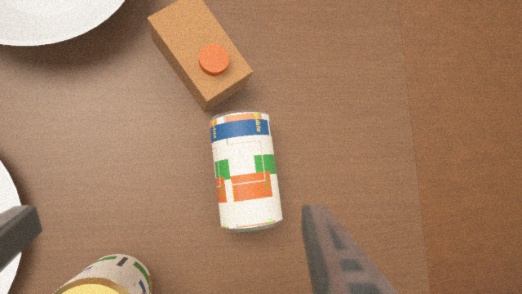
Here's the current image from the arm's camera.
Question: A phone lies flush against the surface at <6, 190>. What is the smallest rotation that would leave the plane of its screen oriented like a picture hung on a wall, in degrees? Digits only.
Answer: 64

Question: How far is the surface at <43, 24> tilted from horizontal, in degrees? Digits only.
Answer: 40

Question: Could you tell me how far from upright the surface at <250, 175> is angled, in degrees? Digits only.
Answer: 88

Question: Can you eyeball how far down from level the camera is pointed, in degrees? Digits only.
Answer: 76

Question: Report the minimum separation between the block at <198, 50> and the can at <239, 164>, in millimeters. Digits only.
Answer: 14

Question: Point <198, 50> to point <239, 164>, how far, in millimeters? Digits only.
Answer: 127

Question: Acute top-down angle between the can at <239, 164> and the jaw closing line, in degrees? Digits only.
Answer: 83

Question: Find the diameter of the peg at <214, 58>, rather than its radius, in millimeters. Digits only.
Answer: 30

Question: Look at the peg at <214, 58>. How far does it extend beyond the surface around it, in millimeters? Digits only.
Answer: 12

